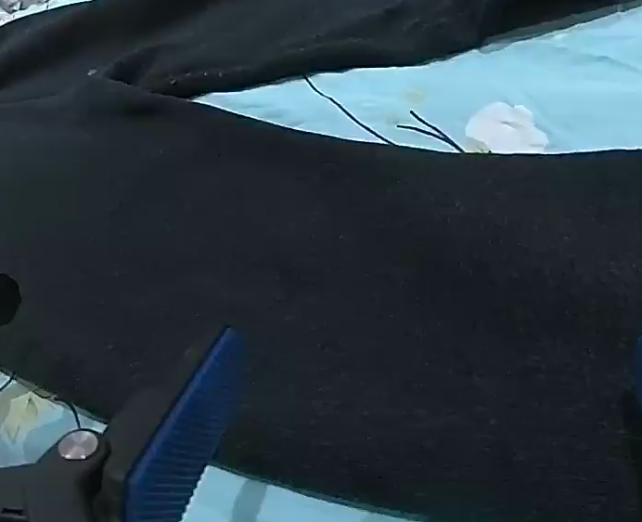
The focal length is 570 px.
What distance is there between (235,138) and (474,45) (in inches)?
4.89

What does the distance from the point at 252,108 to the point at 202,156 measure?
0.142ft

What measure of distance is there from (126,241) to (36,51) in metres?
0.24

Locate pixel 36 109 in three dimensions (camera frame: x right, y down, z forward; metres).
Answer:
(-0.190, -0.089, 0.332)

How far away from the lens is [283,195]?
21.5cm

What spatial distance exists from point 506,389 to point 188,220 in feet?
0.46

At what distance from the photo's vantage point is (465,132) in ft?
0.69

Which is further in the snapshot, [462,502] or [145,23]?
[145,23]

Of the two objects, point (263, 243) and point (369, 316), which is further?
point (263, 243)

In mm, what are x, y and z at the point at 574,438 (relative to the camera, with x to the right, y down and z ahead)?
(56, 43, 119)

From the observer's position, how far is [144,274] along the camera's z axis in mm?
214

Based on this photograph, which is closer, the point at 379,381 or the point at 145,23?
the point at 379,381

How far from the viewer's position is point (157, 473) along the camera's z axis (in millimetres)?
83

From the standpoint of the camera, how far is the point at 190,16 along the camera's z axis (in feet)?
1.18

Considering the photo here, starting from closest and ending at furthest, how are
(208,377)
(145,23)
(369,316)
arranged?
(208,377) < (369,316) < (145,23)

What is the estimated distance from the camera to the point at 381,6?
29.6cm

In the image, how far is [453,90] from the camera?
232 mm

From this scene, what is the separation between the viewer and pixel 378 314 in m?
0.17

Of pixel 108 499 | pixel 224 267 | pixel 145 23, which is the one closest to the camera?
pixel 108 499

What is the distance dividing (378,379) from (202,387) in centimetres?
6.1

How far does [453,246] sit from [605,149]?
0.201 feet

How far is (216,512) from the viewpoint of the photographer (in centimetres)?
14.4

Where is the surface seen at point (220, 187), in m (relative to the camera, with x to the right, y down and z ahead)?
(-0.041, -0.029, 0.230)
